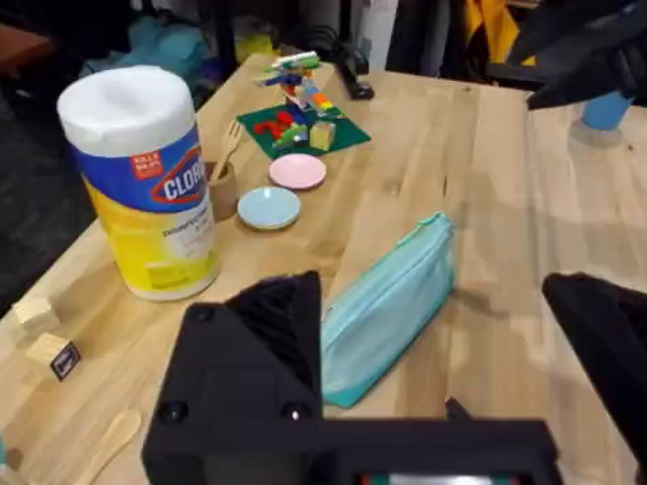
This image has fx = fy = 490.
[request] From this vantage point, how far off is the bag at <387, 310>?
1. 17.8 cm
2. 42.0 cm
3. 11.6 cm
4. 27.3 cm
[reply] 2
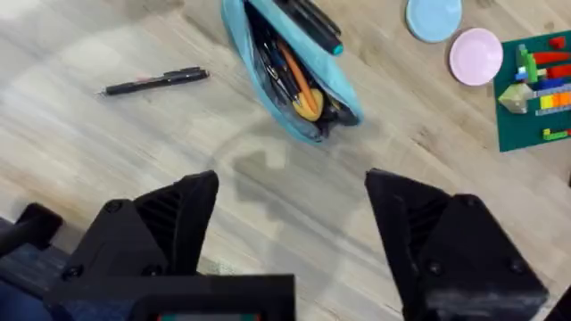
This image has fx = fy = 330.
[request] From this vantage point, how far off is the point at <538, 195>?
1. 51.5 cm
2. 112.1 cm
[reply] 1
